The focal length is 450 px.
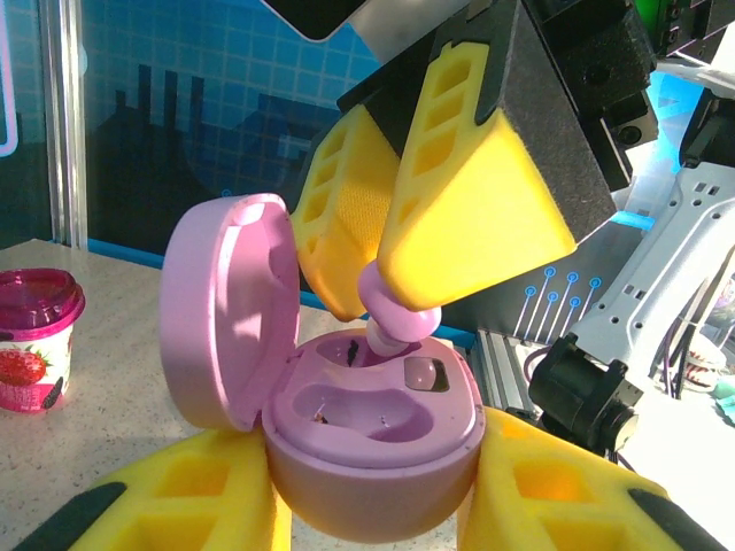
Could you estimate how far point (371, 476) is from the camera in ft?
0.205

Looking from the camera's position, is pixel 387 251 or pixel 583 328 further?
pixel 583 328

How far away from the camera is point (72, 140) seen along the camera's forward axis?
718mm

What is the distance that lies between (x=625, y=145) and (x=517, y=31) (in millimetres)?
61

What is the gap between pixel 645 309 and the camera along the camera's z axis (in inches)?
14.81

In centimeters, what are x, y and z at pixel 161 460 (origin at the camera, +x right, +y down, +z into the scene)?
(-3.1, 2.8, 6.7)

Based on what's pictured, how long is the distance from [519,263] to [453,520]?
0.369m

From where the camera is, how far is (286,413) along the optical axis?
0.073 m

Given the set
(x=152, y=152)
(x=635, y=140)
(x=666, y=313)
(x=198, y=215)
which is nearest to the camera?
(x=198, y=215)

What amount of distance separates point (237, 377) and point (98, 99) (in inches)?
31.97

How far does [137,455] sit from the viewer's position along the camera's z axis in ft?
1.263

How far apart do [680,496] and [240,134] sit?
743 mm

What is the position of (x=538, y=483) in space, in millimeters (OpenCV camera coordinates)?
(26, 32, 68)

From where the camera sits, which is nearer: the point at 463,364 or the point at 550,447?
the point at 550,447

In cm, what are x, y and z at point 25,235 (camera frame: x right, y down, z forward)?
(-55.2, -6.3, 71.4)

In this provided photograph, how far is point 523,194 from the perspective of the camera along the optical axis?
8.7 centimetres

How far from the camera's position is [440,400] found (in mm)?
79

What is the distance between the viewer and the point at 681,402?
0.666 m

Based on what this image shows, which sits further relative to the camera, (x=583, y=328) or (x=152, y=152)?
(x=152, y=152)

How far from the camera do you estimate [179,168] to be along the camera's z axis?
28.89 inches

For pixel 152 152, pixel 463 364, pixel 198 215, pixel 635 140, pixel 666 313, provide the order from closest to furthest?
1. pixel 198 215
2. pixel 463 364
3. pixel 635 140
4. pixel 666 313
5. pixel 152 152

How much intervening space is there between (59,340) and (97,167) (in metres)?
0.477

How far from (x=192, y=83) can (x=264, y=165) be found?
16.4cm
